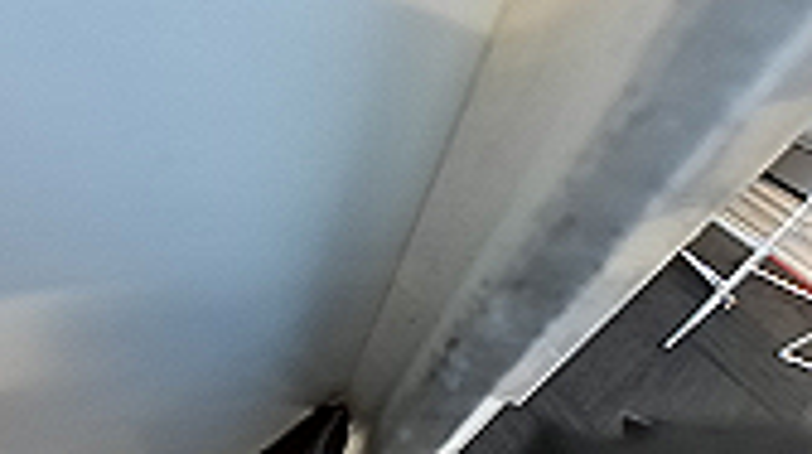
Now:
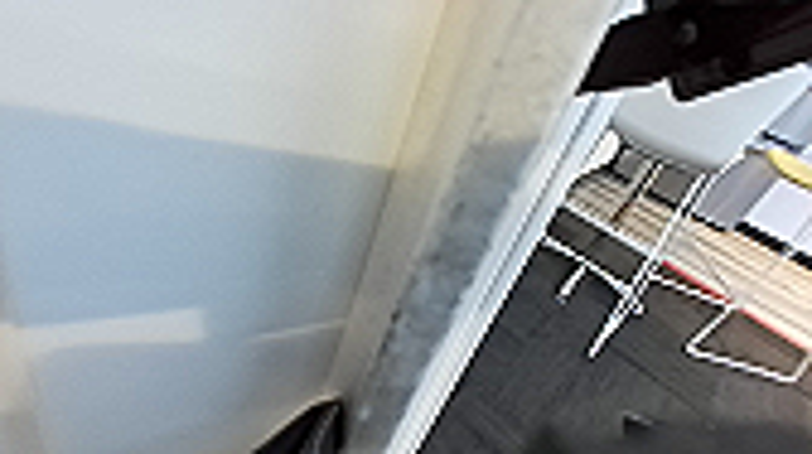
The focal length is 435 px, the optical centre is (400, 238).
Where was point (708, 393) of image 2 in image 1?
[798, 405]
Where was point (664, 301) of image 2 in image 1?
[762, 298]
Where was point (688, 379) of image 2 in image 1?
[776, 385]
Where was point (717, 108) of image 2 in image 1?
out of view
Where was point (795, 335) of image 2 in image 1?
out of view
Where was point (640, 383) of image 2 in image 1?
[719, 385]
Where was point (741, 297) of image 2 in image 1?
out of view
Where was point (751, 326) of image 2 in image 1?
out of view
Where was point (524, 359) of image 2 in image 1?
[592, 345]
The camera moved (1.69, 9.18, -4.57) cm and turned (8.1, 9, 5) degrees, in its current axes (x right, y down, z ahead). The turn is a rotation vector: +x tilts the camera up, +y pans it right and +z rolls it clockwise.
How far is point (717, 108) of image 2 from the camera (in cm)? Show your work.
Match in image 1: out of view, so can't triangulate
Depth ≈ 126.7 cm
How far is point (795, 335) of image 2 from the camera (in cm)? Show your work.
Match in image 1: out of view, so can't triangulate
Depth ≈ 223.3 cm
